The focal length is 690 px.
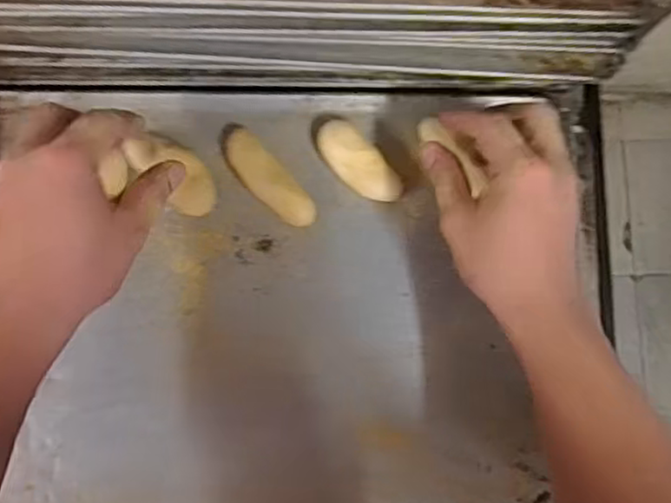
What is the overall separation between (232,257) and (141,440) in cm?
14.5

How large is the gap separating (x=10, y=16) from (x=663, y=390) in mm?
1503

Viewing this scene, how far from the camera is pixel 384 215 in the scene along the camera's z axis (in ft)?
1.706

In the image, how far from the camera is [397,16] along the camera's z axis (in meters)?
0.398

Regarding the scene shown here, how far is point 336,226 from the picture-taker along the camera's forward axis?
0.519 m

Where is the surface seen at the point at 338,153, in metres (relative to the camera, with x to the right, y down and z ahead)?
(0.003, -0.071, 0.505)

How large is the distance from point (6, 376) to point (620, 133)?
4.845 ft

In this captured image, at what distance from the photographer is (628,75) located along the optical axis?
1.378 meters

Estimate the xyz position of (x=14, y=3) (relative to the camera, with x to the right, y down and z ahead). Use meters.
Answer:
(-0.176, -0.136, 0.378)

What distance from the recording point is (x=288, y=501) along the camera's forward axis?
49.4 cm

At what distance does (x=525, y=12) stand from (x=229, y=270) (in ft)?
0.867

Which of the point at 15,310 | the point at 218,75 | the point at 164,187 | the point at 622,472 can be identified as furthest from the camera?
the point at 218,75

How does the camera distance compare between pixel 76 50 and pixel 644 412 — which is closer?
pixel 644 412

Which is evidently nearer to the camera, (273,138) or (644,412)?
(644,412)

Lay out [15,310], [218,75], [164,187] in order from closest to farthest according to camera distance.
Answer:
[15,310] → [164,187] → [218,75]

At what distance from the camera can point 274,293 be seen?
1.675 ft

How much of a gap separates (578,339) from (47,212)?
0.302 metres

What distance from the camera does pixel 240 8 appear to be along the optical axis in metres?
0.397

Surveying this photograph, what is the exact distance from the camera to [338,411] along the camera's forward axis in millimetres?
507

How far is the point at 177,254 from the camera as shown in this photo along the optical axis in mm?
502

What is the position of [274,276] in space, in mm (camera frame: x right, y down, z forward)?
(-45, 18, 512)

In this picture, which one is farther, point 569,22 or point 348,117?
point 348,117

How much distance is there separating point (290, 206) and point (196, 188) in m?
0.069
